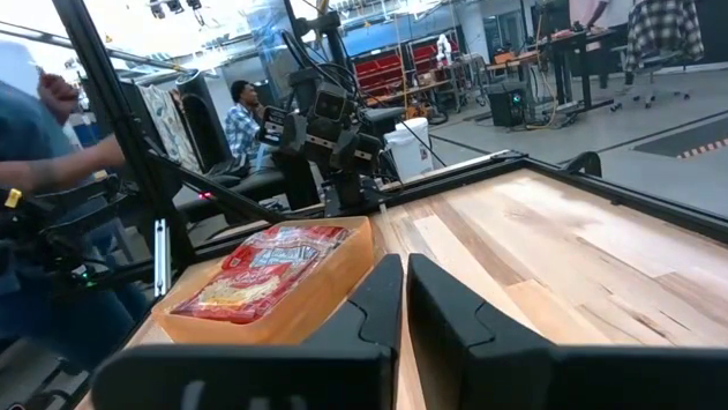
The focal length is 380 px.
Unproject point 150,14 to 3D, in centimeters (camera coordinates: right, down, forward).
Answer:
(-161.5, -144.0, 281.9)

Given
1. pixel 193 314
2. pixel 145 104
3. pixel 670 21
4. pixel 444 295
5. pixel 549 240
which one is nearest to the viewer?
pixel 444 295

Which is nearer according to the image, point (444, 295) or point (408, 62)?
point (444, 295)

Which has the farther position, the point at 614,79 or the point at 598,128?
the point at 614,79

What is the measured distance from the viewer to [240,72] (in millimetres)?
3218

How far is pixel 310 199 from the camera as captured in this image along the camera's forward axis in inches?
39.67

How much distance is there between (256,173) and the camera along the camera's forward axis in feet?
3.365

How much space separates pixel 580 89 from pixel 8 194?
4.353m

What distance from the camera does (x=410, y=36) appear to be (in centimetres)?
397.4

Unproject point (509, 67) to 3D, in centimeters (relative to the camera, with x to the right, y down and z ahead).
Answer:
(150.2, -141.8, 382.2)

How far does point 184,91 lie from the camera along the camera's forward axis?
54.08 inches

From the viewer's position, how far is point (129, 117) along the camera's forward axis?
613 mm

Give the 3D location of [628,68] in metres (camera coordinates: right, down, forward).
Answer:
(2.579, -1.329, 3.577)

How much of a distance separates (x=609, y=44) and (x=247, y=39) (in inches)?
135.82

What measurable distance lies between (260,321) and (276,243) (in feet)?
0.585

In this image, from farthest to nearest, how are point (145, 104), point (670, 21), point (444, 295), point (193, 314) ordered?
point (670, 21)
point (145, 104)
point (193, 314)
point (444, 295)

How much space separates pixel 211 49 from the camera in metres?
3.101

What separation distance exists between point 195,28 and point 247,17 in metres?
0.423

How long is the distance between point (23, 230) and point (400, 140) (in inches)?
78.22

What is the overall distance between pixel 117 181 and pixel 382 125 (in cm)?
62.6

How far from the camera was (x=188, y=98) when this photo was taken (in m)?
1.381

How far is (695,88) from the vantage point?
11.535ft
